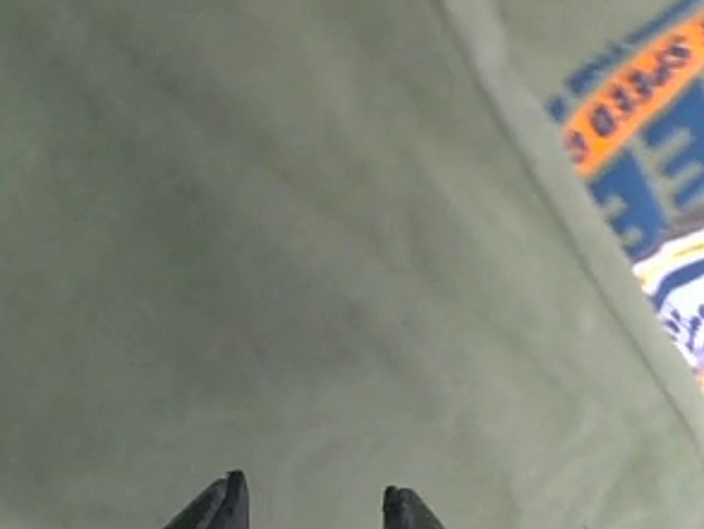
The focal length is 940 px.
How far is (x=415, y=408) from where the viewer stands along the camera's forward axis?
0.204 meters

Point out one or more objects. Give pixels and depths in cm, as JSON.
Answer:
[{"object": "green cloth", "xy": [70, 125], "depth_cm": 14.2}]

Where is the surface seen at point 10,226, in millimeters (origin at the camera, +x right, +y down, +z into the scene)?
(-52, -6, 144)

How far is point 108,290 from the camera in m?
0.157

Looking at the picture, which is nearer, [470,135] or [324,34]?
[324,34]

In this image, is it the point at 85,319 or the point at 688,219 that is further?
the point at 688,219

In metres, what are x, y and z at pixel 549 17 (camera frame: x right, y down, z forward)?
(0.035, -0.043, 0.173)

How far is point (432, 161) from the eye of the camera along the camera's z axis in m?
0.176

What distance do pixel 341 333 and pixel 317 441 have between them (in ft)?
0.085

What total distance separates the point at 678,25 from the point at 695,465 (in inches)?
5.47

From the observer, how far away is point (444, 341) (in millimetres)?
198

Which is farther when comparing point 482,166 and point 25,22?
point 482,166

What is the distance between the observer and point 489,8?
167mm

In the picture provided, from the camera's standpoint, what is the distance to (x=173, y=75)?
0.146 m

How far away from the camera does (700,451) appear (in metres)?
0.268

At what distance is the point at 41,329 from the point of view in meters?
0.154

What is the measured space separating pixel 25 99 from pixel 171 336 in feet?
0.160
